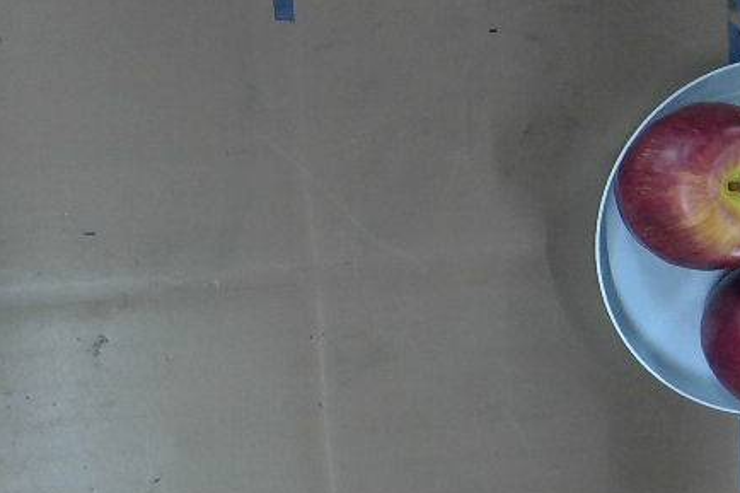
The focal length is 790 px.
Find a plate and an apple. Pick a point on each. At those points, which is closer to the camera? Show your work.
Plate: at (653, 297), depth ≈ 41.6 cm
Apple: at (710, 185), depth ≈ 35.0 cm
Compare the depths: 35.0 < 41.6
Closer: apple
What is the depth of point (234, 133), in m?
0.422
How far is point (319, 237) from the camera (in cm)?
42.6
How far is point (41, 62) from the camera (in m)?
0.420
